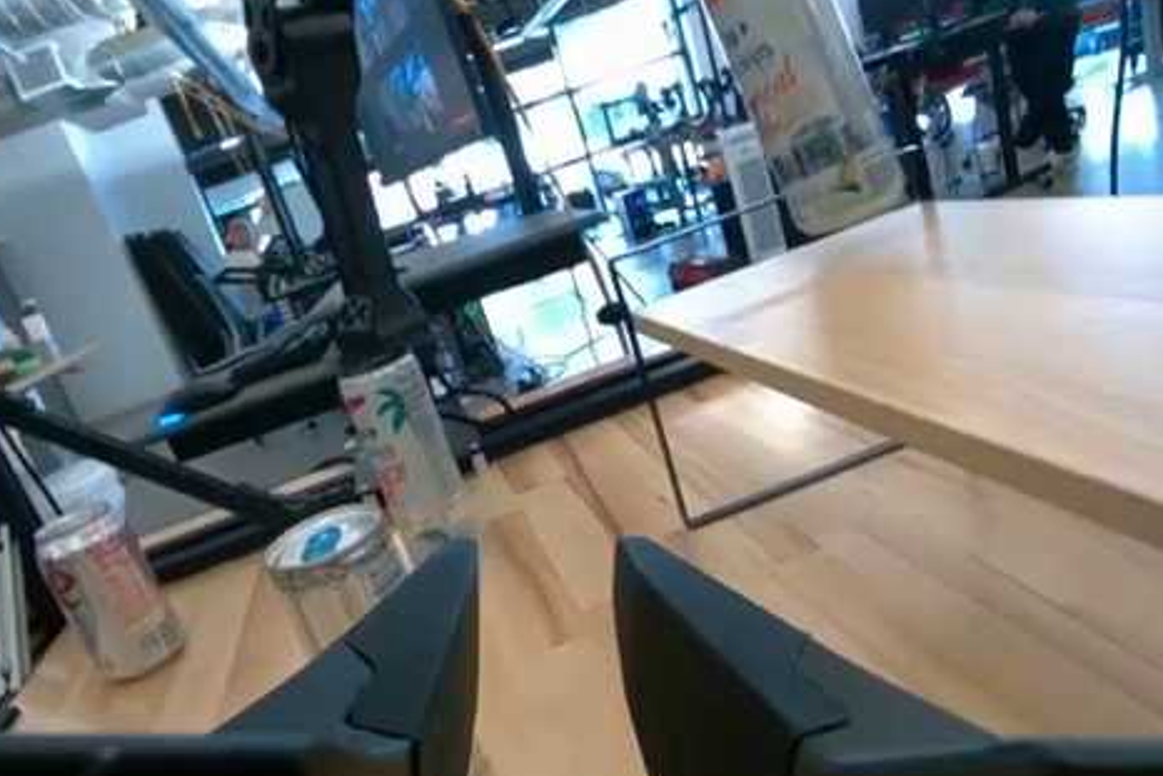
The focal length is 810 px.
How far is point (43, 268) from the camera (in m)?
4.712
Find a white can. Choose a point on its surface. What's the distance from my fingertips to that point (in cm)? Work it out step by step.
Where the fingertips would meet: pixel (557, 568), depth: about 10.9 cm
White can: pixel (837, 173), depth: about 41.9 cm
Ahead = object depth - fingertip depth = 41.9 - 10.9 = 31.0 cm
Right of the fingertips: about 17.6 cm
Down from the fingertips: about -15.2 cm
Straight-line distance = sqrt(ahead^2 + right^2 + down^2) = sqrt(31.0^2 + 17.6^2 + (-15.2)^2) = 38.8 cm
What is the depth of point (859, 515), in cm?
47.1
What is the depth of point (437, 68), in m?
1.155
